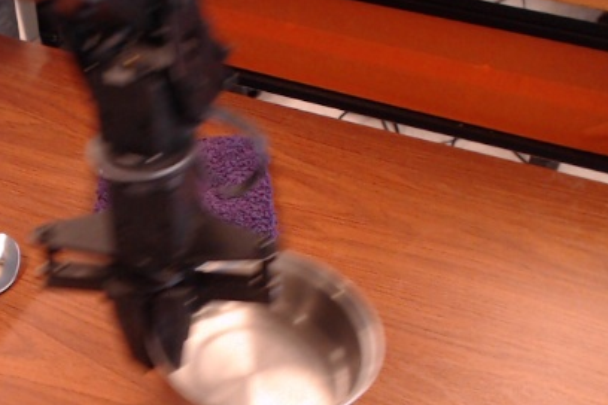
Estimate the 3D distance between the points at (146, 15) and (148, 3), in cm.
0.4
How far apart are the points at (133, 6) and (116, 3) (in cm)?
1.1
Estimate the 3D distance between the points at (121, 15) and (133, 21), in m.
0.008
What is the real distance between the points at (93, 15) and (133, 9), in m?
0.02
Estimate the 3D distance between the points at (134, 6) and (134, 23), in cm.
1.4
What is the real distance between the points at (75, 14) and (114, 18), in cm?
1.4
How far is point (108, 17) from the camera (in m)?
0.28
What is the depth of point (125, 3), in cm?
26.3
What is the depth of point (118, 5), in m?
0.26
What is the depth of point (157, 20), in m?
0.28
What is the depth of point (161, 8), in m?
0.28
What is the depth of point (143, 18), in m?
0.28
